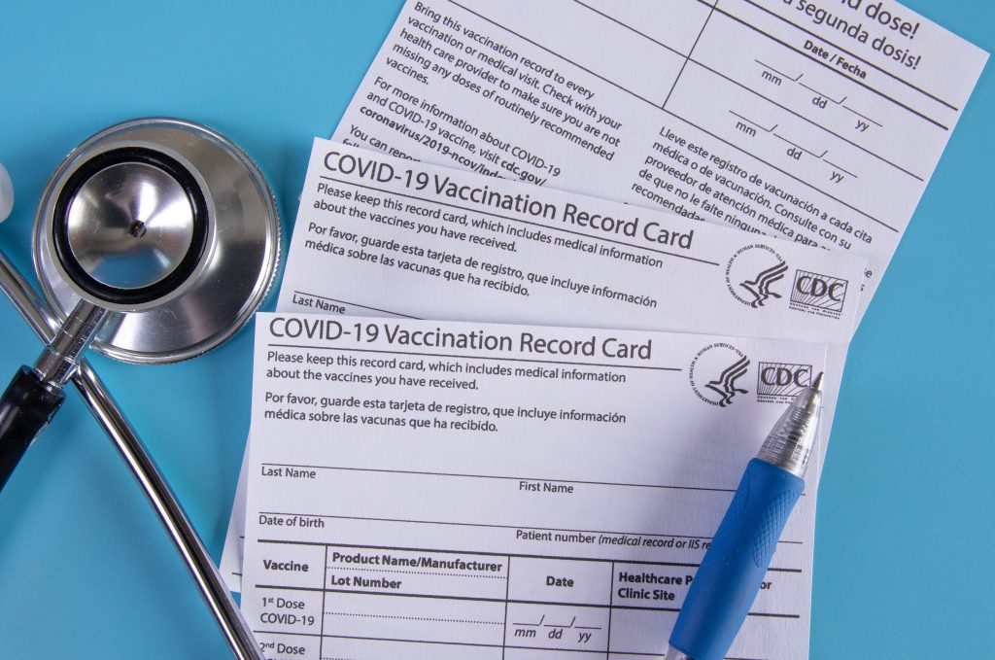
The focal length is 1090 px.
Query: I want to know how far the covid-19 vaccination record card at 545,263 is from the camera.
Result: 0.199 m
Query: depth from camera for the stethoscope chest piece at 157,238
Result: 0.179 m
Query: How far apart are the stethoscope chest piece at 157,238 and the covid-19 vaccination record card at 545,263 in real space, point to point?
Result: 0.068 m
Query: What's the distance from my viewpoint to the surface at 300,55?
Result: 0.201 m
